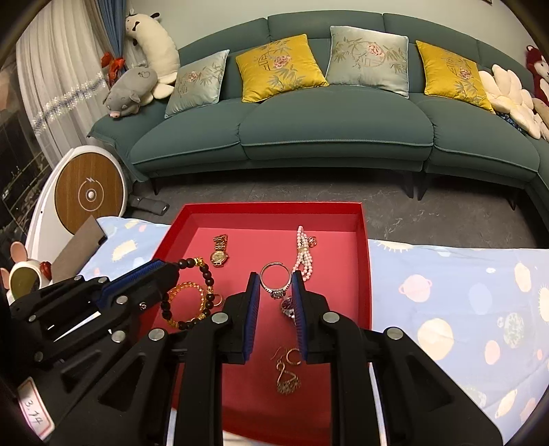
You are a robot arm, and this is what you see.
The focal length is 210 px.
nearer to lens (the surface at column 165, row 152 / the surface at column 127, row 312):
The surface at column 127, row 312
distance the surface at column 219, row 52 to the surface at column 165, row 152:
72.2cm
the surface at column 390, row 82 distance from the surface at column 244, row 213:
94.9cm
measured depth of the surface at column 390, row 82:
69.8cm
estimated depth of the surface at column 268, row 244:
26.9cm
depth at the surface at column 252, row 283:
10.9cm
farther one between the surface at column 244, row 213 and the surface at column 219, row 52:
The surface at column 219, row 52
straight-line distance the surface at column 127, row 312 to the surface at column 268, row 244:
20.2cm
